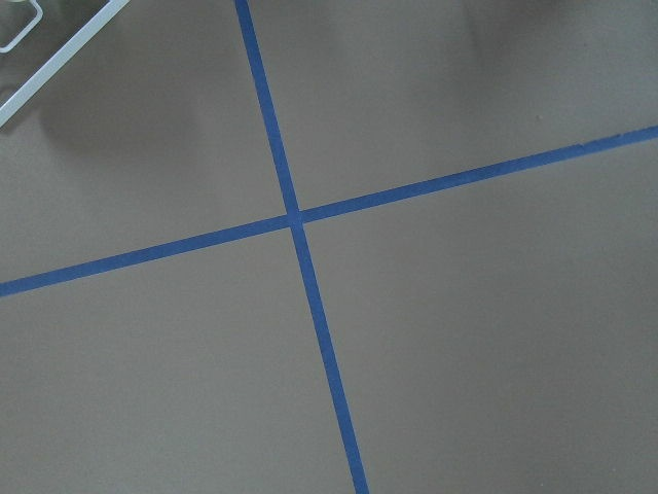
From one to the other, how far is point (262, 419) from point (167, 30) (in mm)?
304

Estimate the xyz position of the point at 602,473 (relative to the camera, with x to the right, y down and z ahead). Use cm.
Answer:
(21.2, 17.3, 36.8)

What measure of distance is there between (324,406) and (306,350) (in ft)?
0.144

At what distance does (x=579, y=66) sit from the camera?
1.236ft

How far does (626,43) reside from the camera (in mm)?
379

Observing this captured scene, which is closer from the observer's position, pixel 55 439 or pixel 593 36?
pixel 55 439

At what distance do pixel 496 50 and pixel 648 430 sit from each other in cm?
31.9

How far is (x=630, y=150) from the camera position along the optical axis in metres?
0.376

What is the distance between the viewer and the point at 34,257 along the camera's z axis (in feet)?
1.166

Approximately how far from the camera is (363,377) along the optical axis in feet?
1.191

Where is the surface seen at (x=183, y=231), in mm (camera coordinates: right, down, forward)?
(-110, -14, 361)

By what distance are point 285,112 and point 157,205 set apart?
0.119m

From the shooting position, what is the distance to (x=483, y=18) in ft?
1.230

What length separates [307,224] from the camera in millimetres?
365

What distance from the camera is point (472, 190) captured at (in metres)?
0.370

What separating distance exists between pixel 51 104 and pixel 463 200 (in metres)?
0.320

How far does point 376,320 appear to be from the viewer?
36.5 centimetres

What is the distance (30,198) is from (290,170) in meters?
0.195

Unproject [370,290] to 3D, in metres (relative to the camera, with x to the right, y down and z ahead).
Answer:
(0.031, 0.031, 0.365)
